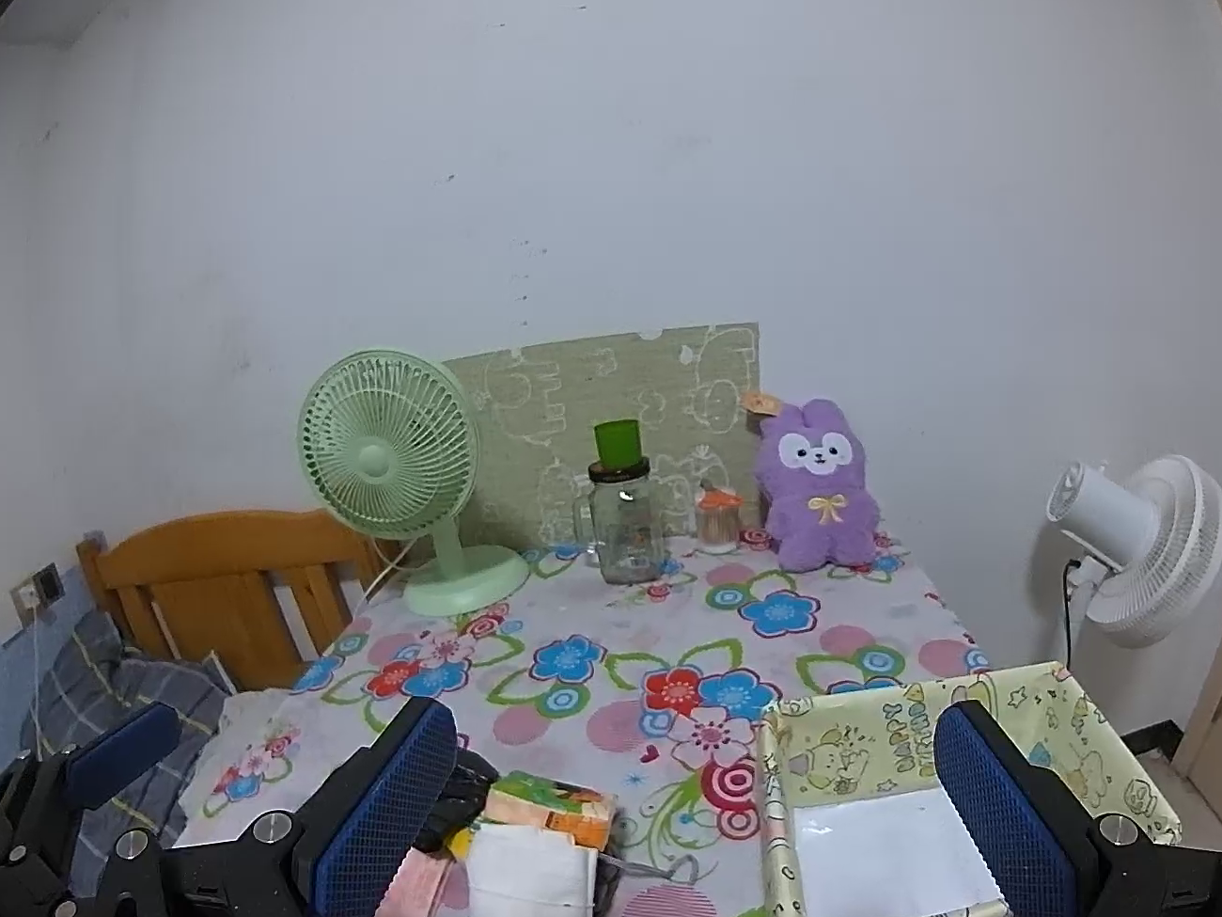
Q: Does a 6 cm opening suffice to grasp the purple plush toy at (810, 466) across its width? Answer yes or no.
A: No.
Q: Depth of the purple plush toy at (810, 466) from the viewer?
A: Close to 67.5 cm.
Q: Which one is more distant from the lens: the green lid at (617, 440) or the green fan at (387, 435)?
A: The more distant is the green lid.
